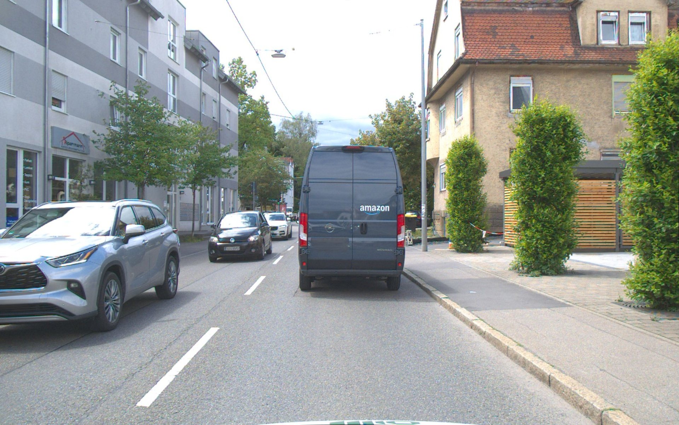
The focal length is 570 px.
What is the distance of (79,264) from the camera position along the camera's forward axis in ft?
23.6

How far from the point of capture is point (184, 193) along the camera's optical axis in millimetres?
33883

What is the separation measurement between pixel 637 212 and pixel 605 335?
2.39 metres

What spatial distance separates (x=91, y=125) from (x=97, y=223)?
14.4 meters

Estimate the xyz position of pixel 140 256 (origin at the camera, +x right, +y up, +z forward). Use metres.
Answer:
(-3.07, -0.68, 8.57)

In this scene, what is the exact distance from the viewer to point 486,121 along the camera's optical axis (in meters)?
26.7

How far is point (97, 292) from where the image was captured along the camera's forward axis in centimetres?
717

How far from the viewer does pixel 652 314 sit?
24.9ft

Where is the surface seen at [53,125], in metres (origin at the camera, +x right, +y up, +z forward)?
(-10.48, 2.86, 20.52)

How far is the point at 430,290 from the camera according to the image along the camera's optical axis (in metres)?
11.2

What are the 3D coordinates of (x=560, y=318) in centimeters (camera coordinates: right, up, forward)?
(293, -141, 775)

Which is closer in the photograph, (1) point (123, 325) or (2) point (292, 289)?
(1) point (123, 325)

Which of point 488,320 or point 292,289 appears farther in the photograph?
point 292,289

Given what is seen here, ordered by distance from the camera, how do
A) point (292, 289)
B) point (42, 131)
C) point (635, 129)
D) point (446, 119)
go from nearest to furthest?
point (635, 129) → point (292, 289) → point (42, 131) → point (446, 119)

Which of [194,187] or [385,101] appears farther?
[385,101]

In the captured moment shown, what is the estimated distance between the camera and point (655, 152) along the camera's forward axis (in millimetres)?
7767

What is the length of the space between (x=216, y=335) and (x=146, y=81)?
2443 cm

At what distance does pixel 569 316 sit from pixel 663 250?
1574 millimetres

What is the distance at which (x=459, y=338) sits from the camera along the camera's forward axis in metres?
7.33

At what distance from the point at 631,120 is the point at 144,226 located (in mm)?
7496

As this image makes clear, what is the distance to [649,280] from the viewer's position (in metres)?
7.93

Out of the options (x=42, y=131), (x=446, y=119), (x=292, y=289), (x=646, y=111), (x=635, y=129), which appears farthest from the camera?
(x=446, y=119)

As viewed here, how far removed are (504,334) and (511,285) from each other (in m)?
4.47
